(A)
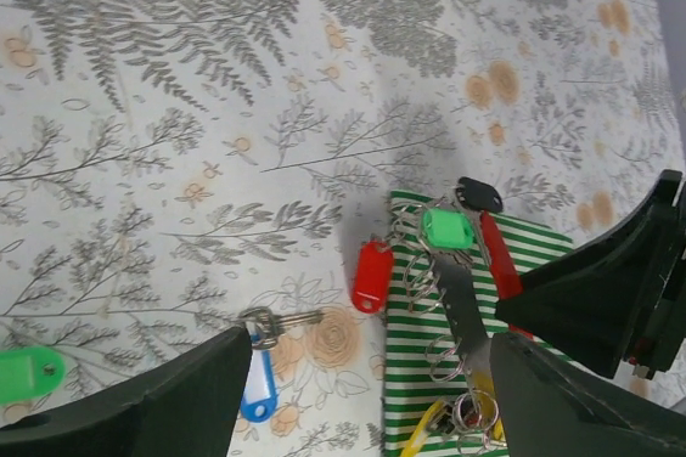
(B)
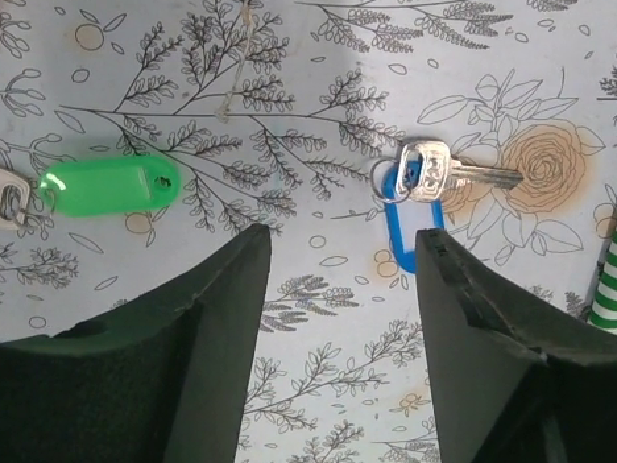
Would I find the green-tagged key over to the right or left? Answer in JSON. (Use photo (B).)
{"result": "left"}
